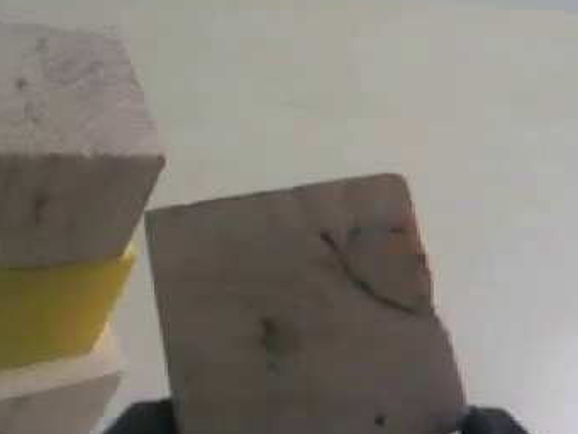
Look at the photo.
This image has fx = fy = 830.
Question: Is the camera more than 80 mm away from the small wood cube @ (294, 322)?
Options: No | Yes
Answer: Yes

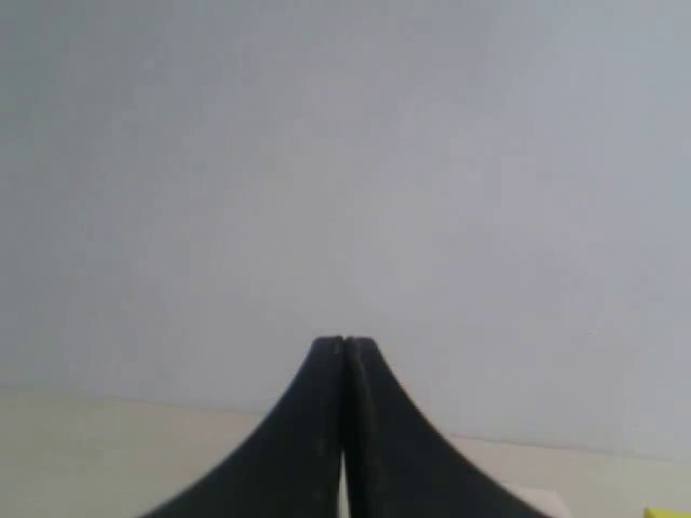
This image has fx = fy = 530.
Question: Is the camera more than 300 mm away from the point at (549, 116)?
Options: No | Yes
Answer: Yes

